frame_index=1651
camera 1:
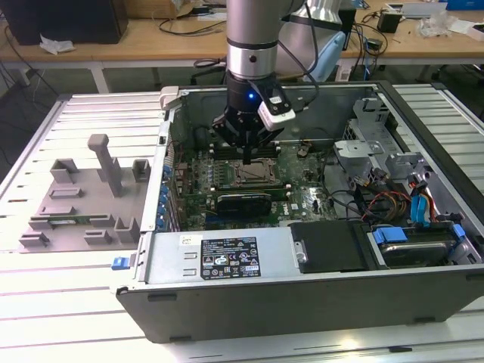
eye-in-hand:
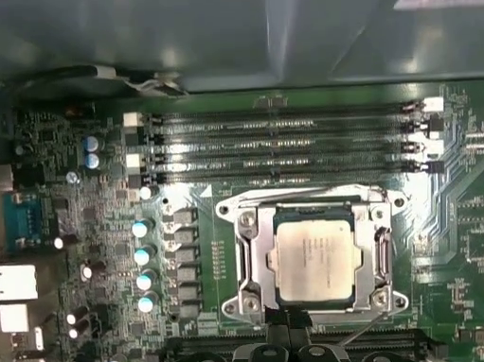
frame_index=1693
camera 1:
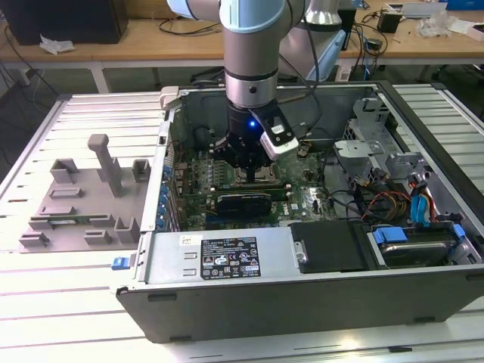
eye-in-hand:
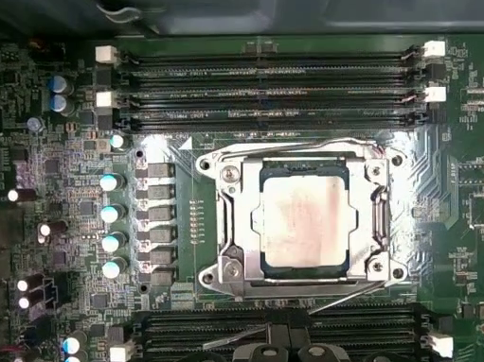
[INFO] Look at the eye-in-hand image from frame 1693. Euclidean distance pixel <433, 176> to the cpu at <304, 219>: 3 inches
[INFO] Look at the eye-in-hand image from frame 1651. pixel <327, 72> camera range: 7 inches
